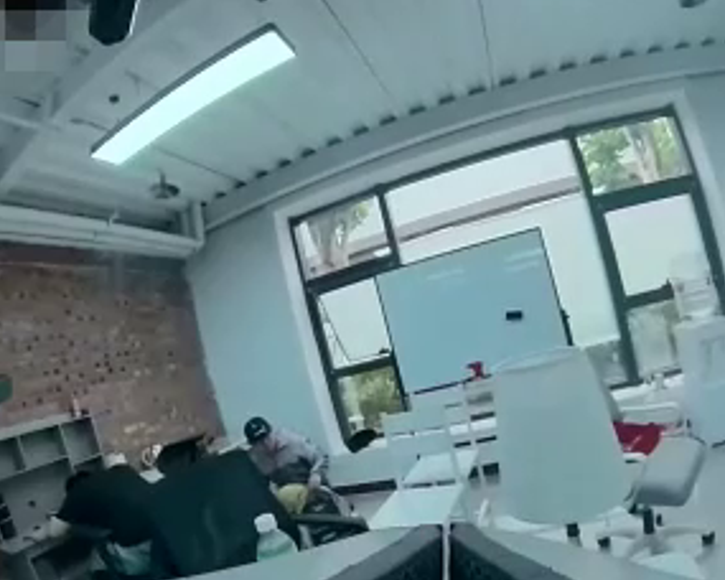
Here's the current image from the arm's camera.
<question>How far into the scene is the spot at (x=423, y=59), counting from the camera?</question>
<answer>230.9cm</answer>
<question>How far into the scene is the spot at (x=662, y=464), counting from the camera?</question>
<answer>103.7cm</answer>
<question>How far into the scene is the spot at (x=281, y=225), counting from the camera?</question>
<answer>360.9cm</answer>
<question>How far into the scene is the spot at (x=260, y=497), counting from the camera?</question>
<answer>137.8cm</answer>
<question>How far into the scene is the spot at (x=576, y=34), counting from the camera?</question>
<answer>210.0cm</answer>
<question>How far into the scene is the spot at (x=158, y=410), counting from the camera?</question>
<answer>305.9cm</answer>
